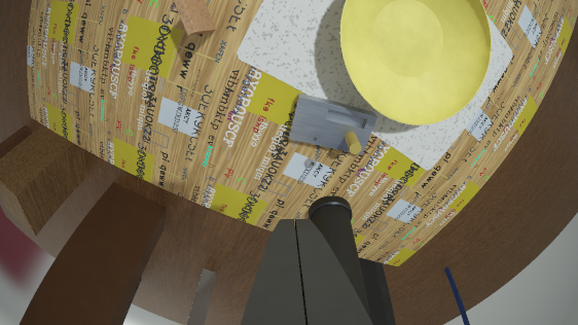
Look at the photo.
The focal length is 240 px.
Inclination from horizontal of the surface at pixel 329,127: 1°
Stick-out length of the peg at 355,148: 0.037 m
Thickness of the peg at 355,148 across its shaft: 0.018 m
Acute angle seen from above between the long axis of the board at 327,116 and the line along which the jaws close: 11°
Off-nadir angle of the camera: 33°
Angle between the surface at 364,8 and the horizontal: 35°
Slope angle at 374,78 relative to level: 36°
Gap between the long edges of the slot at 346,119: 0.017 m
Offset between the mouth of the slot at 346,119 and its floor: 0.012 m
